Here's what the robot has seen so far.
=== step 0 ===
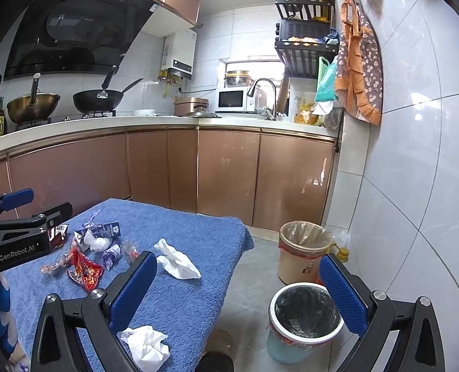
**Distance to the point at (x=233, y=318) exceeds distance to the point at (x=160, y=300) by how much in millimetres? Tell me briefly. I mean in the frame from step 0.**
The point at (x=233, y=318) is farther by 405mm.

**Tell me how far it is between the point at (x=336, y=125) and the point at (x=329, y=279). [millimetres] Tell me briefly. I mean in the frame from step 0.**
roughly 940mm

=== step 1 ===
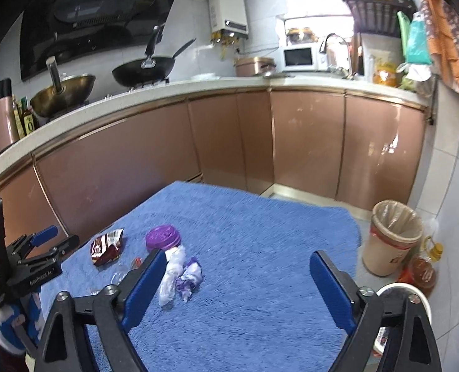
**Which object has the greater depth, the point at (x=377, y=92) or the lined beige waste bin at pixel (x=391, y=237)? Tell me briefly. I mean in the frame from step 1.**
the point at (x=377, y=92)

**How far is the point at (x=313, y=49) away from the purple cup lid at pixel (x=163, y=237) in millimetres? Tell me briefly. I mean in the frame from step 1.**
It's about 1595mm.

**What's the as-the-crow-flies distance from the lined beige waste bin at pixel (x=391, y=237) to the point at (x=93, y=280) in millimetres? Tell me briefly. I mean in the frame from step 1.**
Straight line: 934mm.

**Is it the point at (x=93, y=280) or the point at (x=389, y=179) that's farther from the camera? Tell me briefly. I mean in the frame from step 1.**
It would be the point at (x=389, y=179).

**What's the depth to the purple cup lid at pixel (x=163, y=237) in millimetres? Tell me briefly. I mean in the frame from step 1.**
I'd estimate 372mm.

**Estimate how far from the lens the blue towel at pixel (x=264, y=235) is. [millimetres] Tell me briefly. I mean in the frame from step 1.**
Depth: 378mm.

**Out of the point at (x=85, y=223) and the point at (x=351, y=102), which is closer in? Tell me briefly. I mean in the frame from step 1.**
The point at (x=85, y=223) is nearer the lens.

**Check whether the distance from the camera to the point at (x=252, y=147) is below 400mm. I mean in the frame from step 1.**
no

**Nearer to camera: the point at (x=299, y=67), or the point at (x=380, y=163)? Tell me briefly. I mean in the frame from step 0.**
The point at (x=380, y=163), by the look of it.

